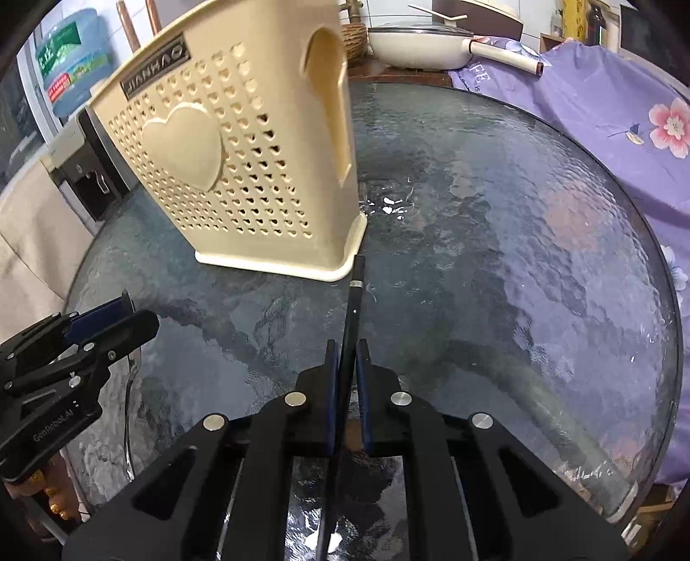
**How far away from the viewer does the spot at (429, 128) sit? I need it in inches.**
Depth: 11.0 in.

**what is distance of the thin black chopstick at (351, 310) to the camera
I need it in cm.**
About 14.1 cm from the camera.

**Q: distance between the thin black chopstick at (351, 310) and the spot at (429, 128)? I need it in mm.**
~266 mm

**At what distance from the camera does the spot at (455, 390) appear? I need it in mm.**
The camera is 115 mm from the spot at (455, 390).

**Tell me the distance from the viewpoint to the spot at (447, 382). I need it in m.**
Roughly 0.119 m.

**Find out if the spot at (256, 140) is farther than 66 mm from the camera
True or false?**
true

